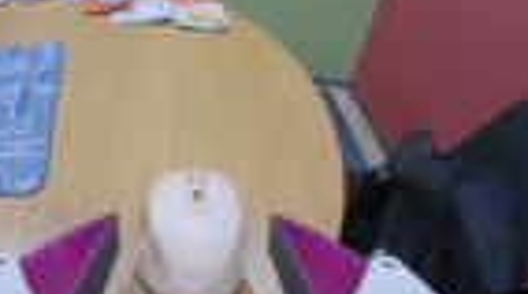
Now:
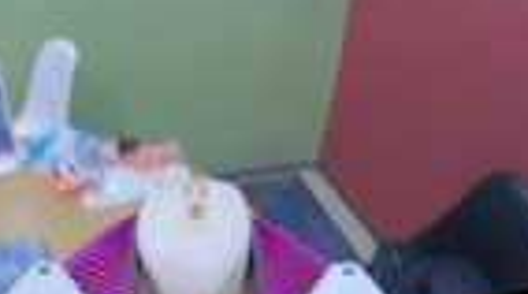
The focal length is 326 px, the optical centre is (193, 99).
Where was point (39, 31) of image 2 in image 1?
out of view
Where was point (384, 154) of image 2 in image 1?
[418, 82]
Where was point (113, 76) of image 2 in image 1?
out of view
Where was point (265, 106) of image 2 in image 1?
[307, 10]
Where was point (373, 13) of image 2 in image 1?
out of view
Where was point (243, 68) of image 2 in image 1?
out of view
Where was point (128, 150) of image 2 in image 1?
out of view
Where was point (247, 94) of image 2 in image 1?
out of view
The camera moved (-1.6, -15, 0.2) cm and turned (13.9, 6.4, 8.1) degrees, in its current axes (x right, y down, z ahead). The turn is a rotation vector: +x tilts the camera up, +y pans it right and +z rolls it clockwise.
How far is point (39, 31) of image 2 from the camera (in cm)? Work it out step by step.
Match in image 1: out of view, so can't triangulate
Estimated depth ≈ 118.8 cm
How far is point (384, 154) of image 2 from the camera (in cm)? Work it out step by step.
Match in image 1: (418, 82)
Lens distortion: too large to triangulate
Estimated depth ≈ 126.2 cm
